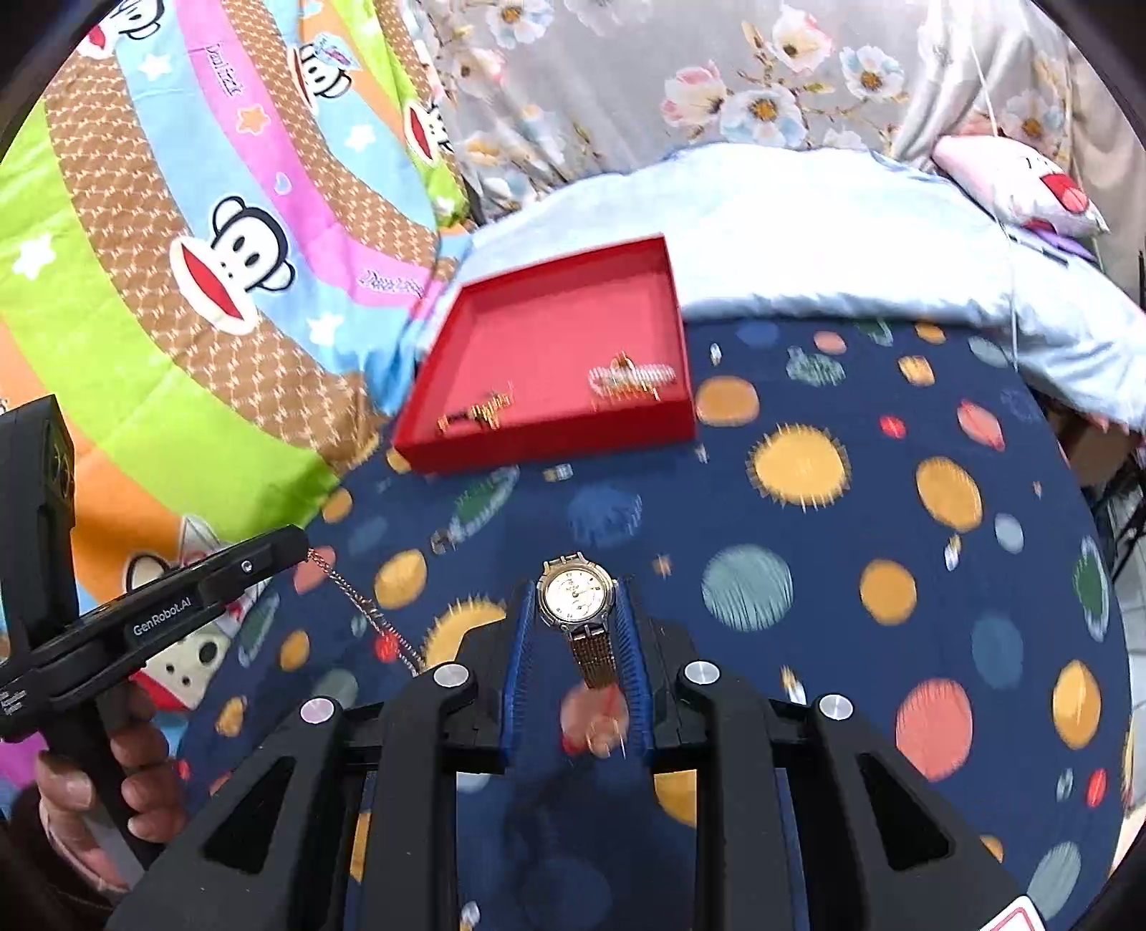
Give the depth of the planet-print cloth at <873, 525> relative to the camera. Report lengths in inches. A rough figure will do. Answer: 9 inches
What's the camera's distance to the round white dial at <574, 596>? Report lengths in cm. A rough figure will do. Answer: 12 centimetres
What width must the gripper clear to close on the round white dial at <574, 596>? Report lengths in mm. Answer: 16 millimetres
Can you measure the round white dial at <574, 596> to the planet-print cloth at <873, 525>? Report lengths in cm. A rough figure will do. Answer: 20 centimetres
